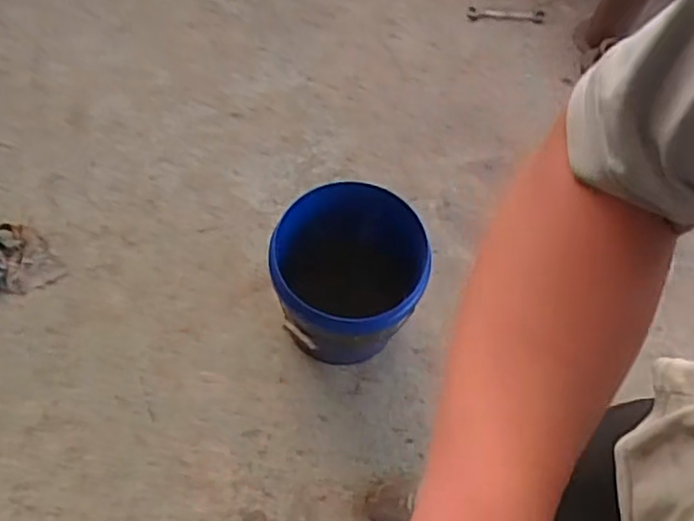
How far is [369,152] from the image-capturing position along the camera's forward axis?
152.6 cm

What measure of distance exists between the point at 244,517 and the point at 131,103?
977 millimetres

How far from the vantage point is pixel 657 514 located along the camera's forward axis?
492 mm

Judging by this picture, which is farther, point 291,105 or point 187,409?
point 291,105

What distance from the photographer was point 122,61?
5.352ft

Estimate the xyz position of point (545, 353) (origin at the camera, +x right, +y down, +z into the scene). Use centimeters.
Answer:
(9.8, 4.6, 33.4)

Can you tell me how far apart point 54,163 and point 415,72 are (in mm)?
875

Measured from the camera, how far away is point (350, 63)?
5.196 ft

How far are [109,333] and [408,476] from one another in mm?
678

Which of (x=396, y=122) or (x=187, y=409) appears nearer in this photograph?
(x=187, y=409)

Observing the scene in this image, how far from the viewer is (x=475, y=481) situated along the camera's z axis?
0.320 meters

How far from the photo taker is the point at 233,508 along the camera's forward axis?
4.069 ft

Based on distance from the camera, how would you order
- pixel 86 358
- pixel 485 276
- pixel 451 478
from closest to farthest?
pixel 451 478 → pixel 485 276 → pixel 86 358

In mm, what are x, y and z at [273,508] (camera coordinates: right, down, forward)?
(-137, 460, 1238)

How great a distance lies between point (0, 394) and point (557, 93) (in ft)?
4.443

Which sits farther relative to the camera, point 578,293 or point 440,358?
point 440,358

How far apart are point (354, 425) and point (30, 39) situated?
1238 millimetres

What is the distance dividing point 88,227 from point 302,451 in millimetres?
695

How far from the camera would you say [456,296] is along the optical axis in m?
1.398

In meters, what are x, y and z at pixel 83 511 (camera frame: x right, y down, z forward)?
(-0.490, 0.466, 1.225)

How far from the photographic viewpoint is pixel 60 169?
5.059 feet

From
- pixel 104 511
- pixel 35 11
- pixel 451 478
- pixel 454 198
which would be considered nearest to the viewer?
pixel 451 478

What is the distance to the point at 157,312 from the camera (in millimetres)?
1404
